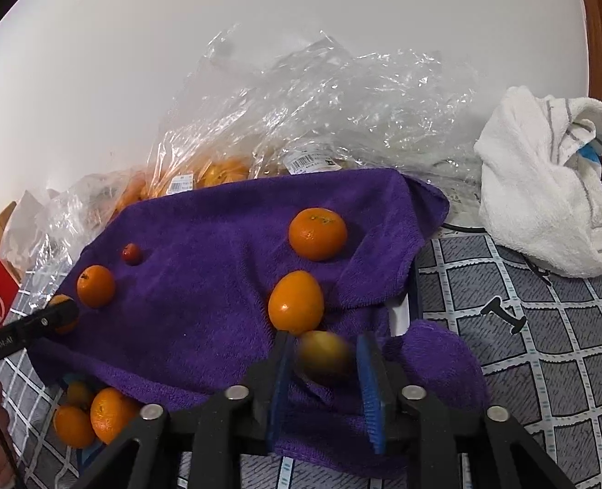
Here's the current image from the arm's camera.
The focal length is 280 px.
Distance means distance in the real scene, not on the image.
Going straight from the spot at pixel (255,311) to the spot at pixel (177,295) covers 8.0 cm.
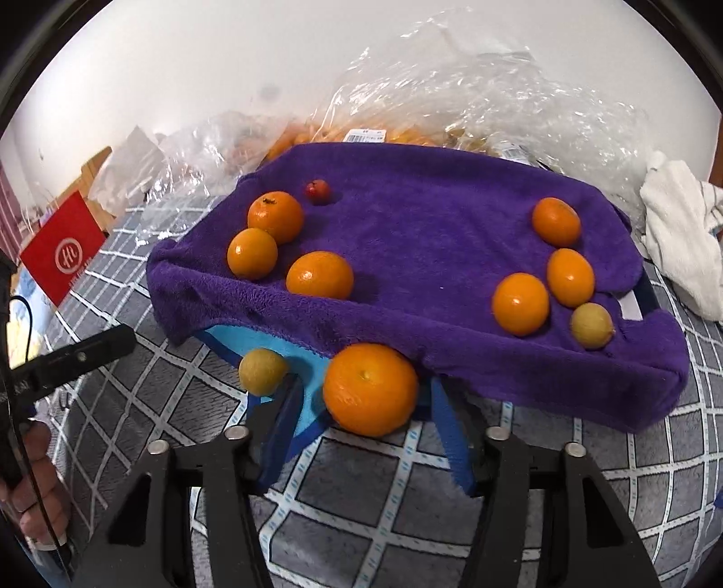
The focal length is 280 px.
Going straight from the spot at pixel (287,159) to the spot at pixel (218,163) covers 10.8 cm.
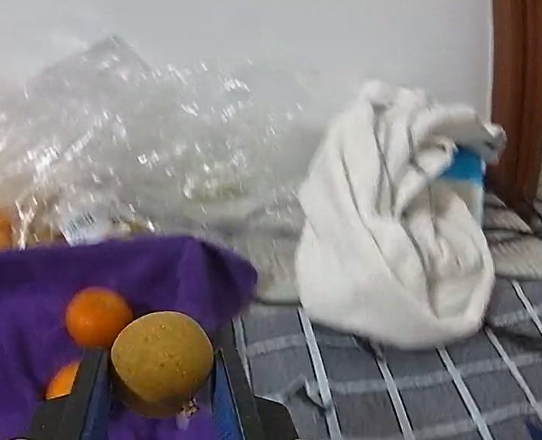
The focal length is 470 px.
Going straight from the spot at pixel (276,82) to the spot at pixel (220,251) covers 15.7 cm.
